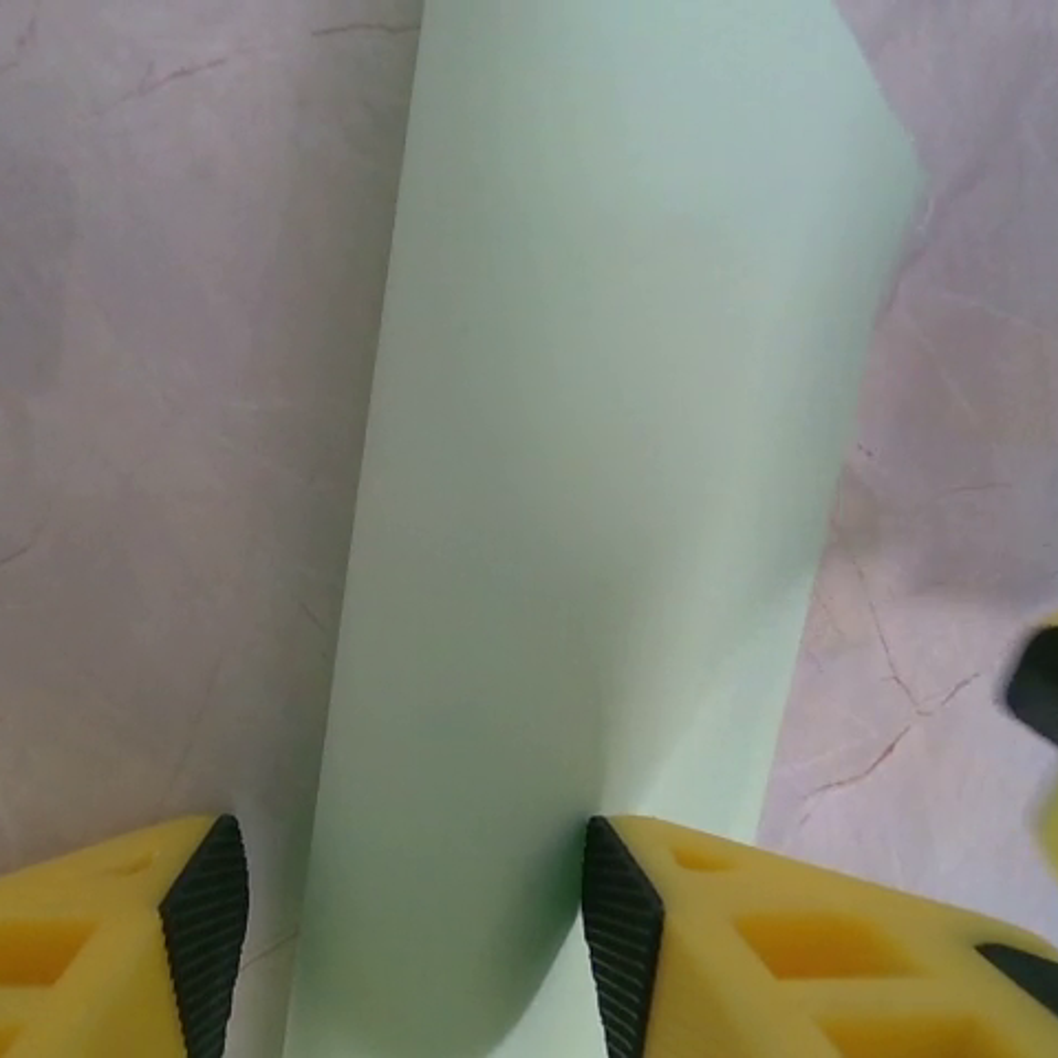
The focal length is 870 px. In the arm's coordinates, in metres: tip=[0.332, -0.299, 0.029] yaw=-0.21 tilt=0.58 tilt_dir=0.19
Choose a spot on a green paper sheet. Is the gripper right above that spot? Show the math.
Green paper sheet: pixel (660, 192)
Going straight down, the gripper lands at: (378, 828)
Offset right in the picture ≈ 0.033 m
Offset up in the picture ≈ 0.069 m
Picture right, in the arm's axes = (cos(yaw), sin(yaw)) = (cos(-0.21), sin(-0.21)) = (0.978, -0.208)
Picture up, in the arm's axes = (-sin(yaw), cos(yaw)) = (0.208, 0.978)
Move = offset right × picture right + offset up × picture up = 0.033 × (0.978, -0.208) + 0.069 × (0.208, 0.978) = (0.047, 0.061) m
Goal = tip + move = (0.332, -0.299) + (0.047, 0.061) = (0.379, -0.238) m
Length of the move = √(0.047² + 0.061²) = 0.077 m
Lined up (within 0.02 m)? 0.077 ≥ 0.02, so no
